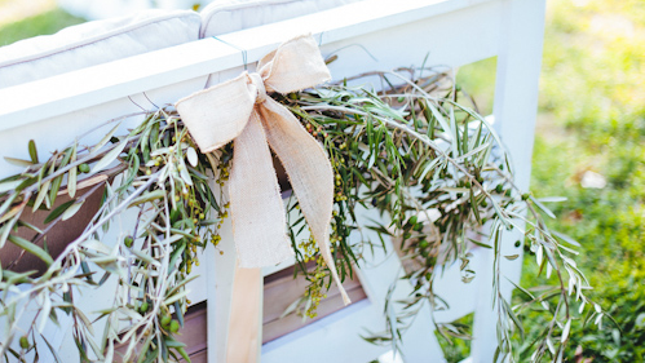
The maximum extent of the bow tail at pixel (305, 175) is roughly 34.4 cm.
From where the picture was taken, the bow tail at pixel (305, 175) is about 177.3 cm away.
